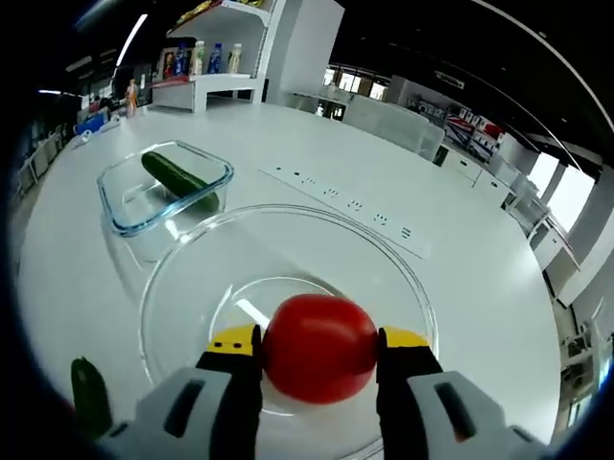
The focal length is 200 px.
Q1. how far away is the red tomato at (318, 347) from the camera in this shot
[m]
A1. The red tomato at (318, 347) sits about 0.079 meters away.

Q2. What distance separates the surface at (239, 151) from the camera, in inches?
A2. The camera is 14.4 inches from the surface at (239, 151).

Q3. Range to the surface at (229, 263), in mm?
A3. Close to 177 millimeters.

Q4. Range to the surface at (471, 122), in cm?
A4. 487.0 centimeters.

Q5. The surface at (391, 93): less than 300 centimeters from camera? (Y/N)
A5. N

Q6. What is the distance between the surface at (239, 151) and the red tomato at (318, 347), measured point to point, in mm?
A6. Around 392 millimeters, point to point.

